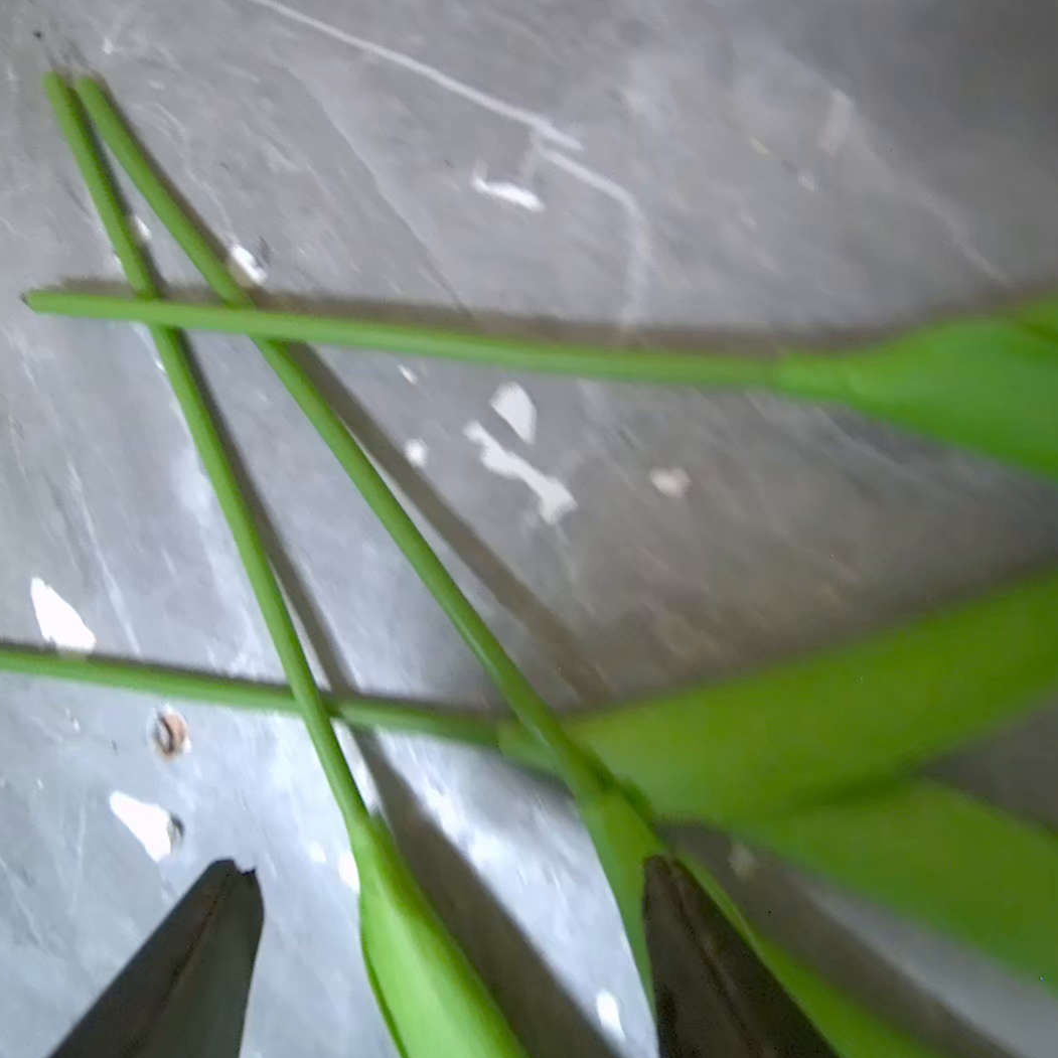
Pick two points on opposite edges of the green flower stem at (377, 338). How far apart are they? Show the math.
True size ≈ 16.1 cm
Edges: (29, 304), (778, 378)
Size in the image = √((778 − 29)² + (378 − 304)²) = 753 px
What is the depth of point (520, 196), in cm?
13.0
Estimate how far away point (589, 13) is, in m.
0.125
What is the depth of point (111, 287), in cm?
15.5
